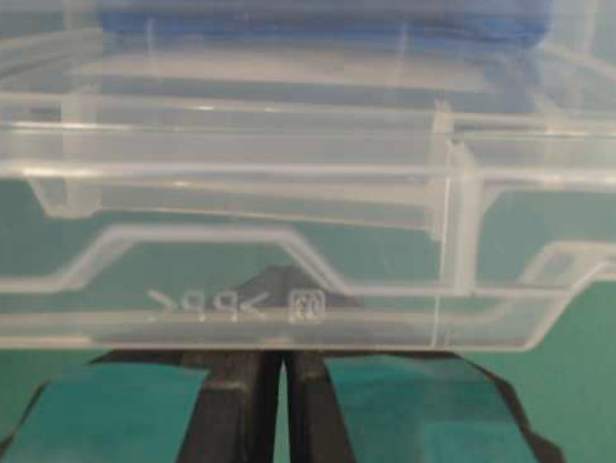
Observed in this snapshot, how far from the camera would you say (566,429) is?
33.4 cm

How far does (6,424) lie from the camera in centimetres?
34.6

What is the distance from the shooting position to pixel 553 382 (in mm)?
330

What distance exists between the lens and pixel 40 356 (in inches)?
13.23

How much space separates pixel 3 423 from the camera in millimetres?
347

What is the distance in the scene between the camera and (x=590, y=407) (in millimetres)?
331
